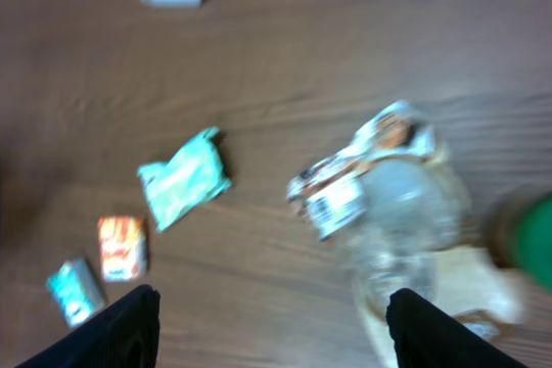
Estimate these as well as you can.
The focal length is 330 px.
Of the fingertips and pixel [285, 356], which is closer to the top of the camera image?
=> the fingertips
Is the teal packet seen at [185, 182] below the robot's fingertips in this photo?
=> no
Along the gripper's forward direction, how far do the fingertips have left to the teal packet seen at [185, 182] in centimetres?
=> 25 centimetres
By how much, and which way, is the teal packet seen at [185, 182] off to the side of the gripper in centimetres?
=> 11 centimetres to the left
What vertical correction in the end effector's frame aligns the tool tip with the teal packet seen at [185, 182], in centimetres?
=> 7 centimetres down
